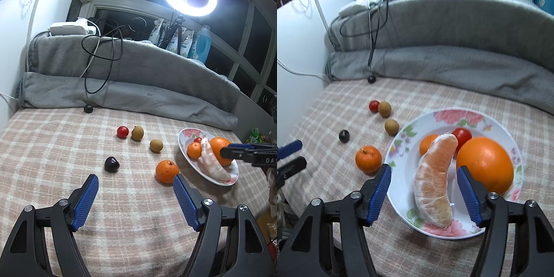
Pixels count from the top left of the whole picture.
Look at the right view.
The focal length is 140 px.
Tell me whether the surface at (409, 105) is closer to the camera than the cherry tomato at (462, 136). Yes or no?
no
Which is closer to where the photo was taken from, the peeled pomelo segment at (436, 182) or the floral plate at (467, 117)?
peeled pomelo segment
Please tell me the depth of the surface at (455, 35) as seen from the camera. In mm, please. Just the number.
231
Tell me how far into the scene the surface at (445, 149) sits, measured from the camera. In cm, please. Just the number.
15.2
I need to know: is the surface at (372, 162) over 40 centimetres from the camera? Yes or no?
no
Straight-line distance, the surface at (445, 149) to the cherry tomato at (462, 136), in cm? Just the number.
4.5
